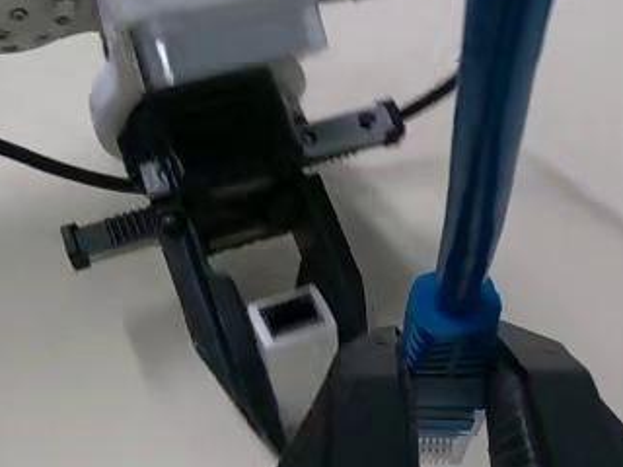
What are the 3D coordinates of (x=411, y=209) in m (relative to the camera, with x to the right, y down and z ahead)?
(0.040, -0.009, 0.303)

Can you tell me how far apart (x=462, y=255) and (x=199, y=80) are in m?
0.13

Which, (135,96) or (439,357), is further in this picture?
(135,96)

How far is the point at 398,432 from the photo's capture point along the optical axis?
0.226 ft

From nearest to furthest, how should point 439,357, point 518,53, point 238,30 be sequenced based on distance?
point 518,53 → point 439,357 → point 238,30

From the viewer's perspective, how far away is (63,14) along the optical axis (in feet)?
0.82

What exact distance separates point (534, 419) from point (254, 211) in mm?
163

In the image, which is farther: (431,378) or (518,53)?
(431,378)

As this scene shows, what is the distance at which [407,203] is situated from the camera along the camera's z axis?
30.5cm

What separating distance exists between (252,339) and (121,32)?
84 mm

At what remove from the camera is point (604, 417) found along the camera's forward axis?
0.07m

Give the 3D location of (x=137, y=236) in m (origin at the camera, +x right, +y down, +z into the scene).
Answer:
(-0.051, 0.001, 0.232)

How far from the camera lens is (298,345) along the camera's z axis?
20.4cm

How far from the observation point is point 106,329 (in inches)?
11.28

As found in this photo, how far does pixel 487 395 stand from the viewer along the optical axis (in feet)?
0.29

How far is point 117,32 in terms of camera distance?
0.631 ft

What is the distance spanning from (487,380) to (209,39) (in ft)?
0.41
